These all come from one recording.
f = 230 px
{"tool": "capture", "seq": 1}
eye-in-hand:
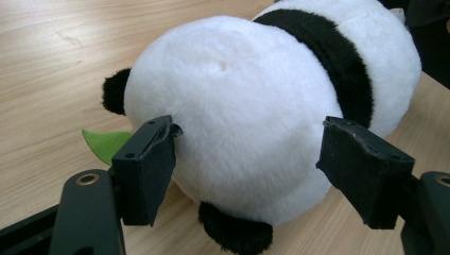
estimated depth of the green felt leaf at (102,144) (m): 0.179
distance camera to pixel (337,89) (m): 0.139
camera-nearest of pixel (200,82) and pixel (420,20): pixel (200,82)
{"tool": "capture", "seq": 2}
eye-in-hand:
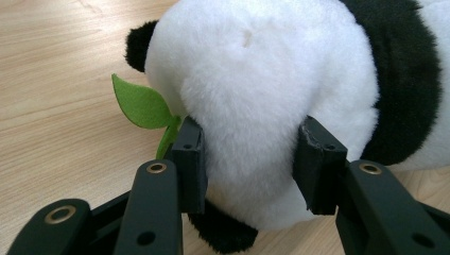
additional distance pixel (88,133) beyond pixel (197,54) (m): 0.051
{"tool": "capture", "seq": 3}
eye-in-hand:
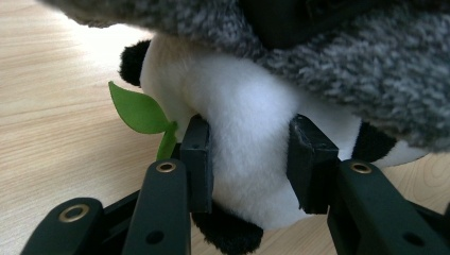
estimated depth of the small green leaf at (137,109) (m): 0.125
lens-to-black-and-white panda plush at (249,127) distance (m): 0.100
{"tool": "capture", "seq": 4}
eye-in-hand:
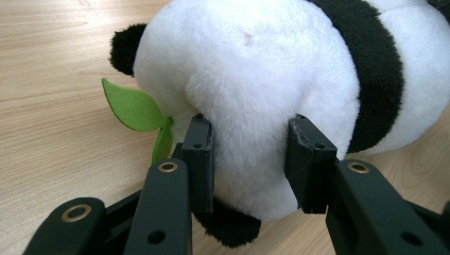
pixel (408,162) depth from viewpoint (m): 0.253
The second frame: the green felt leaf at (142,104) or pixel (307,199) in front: pixel (307,199)
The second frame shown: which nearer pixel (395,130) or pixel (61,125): pixel (395,130)
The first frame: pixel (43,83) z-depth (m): 0.198
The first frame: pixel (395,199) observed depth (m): 0.066
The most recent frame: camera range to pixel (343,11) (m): 0.121
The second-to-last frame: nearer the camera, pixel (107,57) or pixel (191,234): pixel (191,234)
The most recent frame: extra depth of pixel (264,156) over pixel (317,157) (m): 0.023
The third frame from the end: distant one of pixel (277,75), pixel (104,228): pixel (277,75)
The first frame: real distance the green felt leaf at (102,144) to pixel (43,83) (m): 0.082
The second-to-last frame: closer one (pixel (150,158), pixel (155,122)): pixel (155,122)
